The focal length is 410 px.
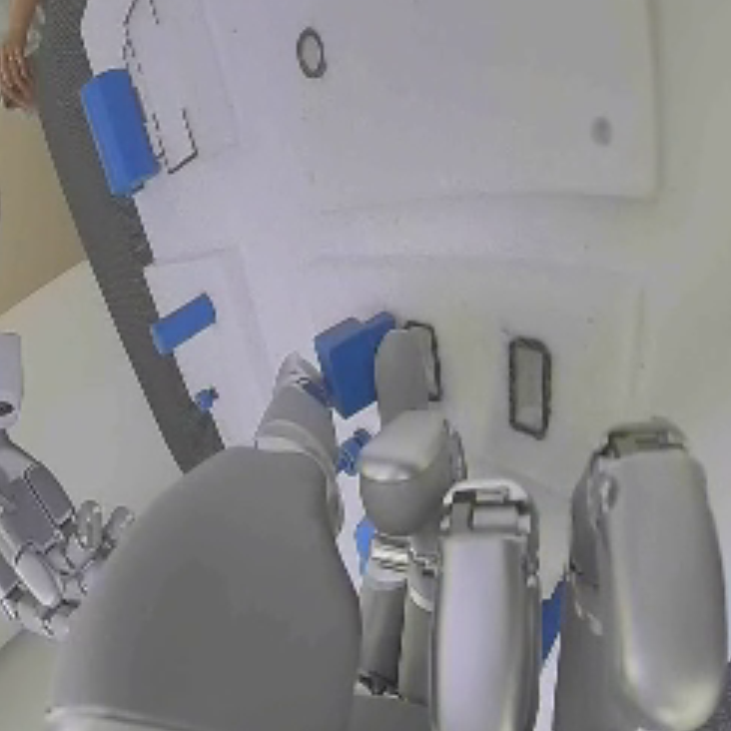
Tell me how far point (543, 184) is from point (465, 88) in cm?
2.3

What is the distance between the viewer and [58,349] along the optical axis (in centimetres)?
112.9

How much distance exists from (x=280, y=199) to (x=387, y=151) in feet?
0.204

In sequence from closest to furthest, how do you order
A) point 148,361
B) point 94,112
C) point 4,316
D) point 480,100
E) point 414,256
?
point 480,100 → point 414,256 → point 94,112 → point 148,361 → point 4,316

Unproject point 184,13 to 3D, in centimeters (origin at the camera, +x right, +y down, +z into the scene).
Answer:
(-6.6, -11.4, 13.3)

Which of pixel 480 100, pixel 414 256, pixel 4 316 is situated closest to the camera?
pixel 480 100

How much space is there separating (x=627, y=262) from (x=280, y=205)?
0.121 m

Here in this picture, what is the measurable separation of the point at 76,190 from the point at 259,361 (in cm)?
41.0

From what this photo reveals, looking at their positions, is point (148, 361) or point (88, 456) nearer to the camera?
point (148, 361)

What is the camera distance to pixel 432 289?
118 mm

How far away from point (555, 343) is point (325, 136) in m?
0.080

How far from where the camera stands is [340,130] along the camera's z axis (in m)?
0.114

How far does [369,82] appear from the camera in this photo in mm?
100

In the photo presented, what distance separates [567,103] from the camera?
71 mm

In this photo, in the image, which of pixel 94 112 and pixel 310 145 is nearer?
pixel 310 145

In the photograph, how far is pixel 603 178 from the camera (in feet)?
0.235

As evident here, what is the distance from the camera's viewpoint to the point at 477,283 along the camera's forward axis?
0.106 meters

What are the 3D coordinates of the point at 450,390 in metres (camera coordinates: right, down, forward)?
(0.026, 0.006, 0.126)

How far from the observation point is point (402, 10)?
85 mm

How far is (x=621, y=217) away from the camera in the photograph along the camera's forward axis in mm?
75

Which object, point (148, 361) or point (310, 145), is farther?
point (148, 361)

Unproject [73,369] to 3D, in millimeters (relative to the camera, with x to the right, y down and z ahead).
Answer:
(-984, -25, 1176)

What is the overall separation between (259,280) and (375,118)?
10.4cm
